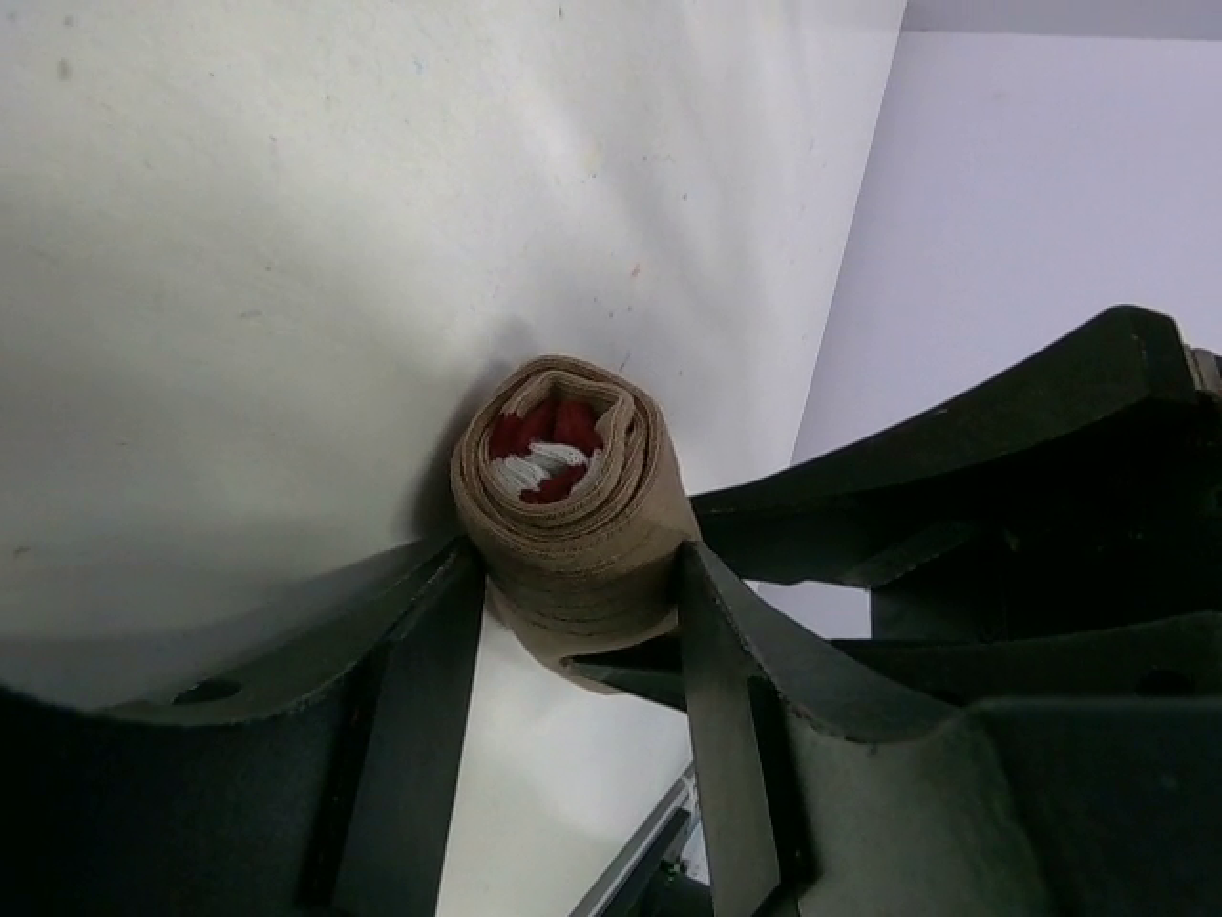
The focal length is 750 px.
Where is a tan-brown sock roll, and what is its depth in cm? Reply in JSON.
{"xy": [579, 564], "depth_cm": 12.8}
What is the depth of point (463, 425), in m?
0.148
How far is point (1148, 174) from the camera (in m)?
0.653
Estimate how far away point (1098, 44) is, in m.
0.677
